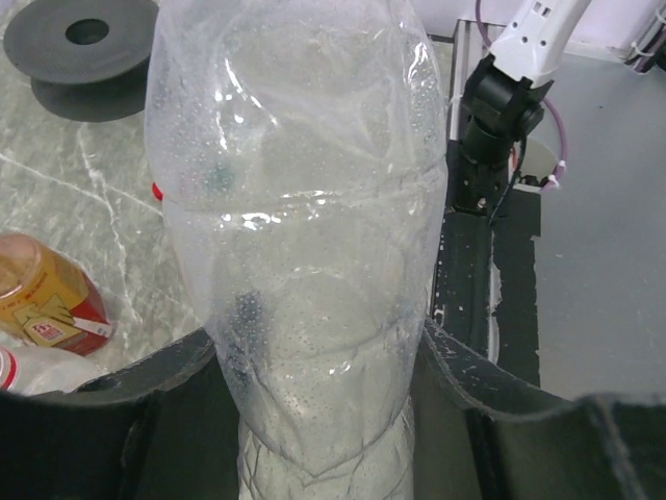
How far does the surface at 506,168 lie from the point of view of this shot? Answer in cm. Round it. 58 cm.
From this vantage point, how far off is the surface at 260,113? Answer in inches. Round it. 3 in.
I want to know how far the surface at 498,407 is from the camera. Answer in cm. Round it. 7 cm.
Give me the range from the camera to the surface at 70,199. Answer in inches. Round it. 22 in.
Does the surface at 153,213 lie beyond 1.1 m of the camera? No.
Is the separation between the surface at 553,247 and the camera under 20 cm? No.
